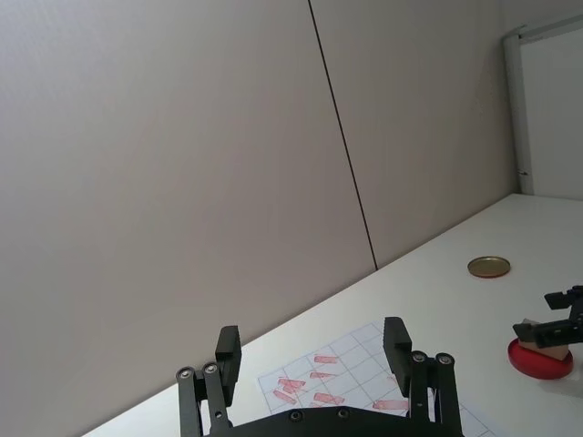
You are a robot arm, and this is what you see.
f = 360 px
depth of pixel (419, 47)
A. 1.180 m
B. 0.678 m
Answer: B
Tell me if pixel (66, 173) is farther away than pixel (496, 163).
A. Yes
B. No
Answer: B
What distance separates pixel (404, 115) from pixel (496, 163)?
A. 0.100 m
B. 0.513 m
C. 0.298 m
D. 0.173 m
Answer: C
How far is pixel (142, 202) away from pixel (66, 173)?
A. 0.069 m
B. 0.097 m
C. 0.192 m
D. 0.137 m
Answer: B
Please report the distance between the lens and pixel (532, 48).
A. 0.377 m
B. 0.715 m
Answer: B
